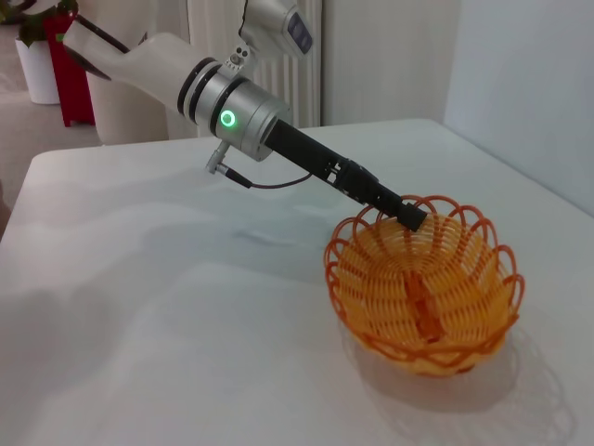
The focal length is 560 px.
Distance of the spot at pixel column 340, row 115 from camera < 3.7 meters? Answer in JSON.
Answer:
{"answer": true}
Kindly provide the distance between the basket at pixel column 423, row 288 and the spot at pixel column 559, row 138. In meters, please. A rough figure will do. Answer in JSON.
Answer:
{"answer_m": 0.3}
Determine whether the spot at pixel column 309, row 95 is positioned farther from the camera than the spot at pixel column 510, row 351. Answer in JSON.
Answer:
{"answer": true}
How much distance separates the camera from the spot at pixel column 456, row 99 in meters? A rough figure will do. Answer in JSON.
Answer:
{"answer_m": 0.8}
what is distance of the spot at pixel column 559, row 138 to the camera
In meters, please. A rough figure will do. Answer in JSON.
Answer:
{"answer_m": 0.6}
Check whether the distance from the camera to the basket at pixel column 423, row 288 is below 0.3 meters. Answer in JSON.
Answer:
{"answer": false}
